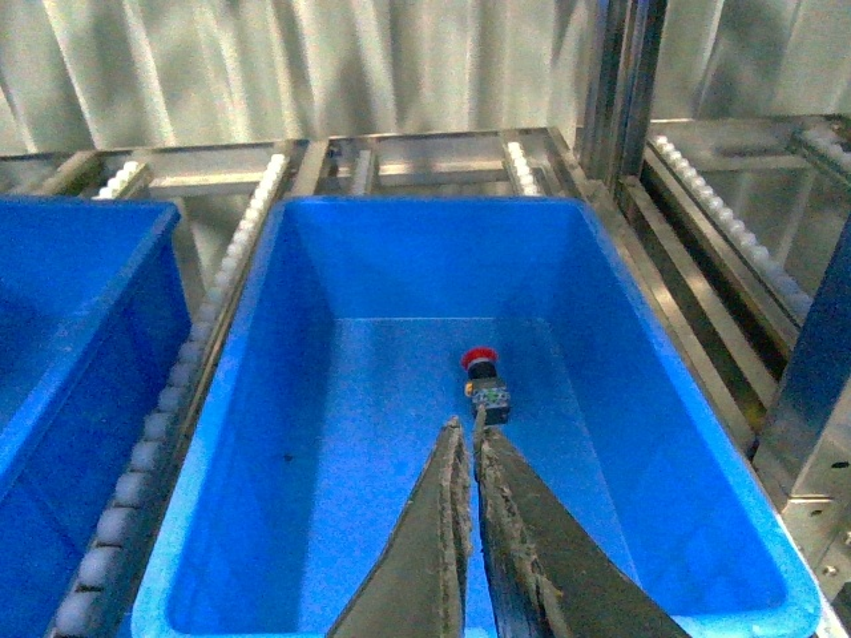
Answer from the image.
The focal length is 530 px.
I need to move sideways to line up with the deep blue plastic box at [652, 472], and the move is 16.3 cm to the right.
The axial distance from the jaws to the deep blue plastic box at [652, 472] is 21.5 cm.
